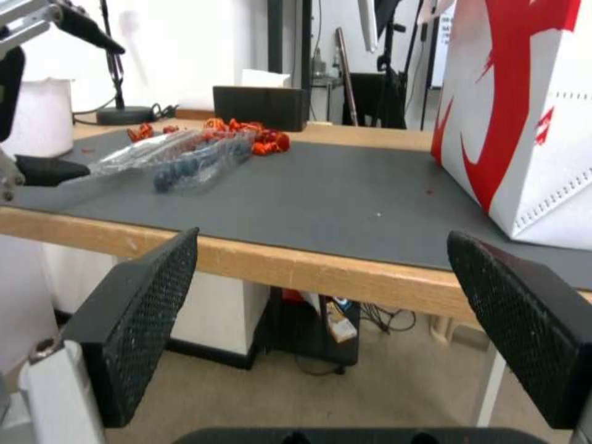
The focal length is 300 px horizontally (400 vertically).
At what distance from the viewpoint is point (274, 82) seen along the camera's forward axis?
765mm

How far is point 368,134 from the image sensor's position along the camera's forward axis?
0.758 metres

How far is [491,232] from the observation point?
286 millimetres

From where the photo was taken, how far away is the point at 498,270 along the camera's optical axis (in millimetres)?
90

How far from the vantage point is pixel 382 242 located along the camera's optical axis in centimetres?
26.9

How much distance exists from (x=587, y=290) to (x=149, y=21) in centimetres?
107.9

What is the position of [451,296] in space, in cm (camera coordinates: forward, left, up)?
(21.9, -11.5, -4.0)

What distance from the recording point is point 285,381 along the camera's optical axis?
1182mm

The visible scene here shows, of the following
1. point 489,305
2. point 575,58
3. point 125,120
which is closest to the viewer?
point 489,305

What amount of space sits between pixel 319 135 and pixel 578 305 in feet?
2.216

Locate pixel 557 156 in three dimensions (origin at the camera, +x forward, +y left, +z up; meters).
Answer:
(0.242, -0.215, 0.042)

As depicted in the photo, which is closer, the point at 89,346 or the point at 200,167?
the point at 89,346

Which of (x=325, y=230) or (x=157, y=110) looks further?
(x=157, y=110)

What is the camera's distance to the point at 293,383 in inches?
46.17

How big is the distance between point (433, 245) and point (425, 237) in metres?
0.013

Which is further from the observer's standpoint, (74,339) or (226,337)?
(226,337)

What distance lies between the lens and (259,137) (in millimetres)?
546

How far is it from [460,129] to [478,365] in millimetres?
1184

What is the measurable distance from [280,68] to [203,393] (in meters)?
0.937

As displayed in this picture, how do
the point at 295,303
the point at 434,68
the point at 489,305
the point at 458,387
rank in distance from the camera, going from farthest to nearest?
1. the point at 434,68
2. the point at 295,303
3. the point at 458,387
4. the point at 489,305

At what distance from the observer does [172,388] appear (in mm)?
1148

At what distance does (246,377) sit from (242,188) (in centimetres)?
95.7

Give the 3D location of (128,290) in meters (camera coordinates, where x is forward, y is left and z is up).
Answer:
(0.082, 0.046, -0.014)
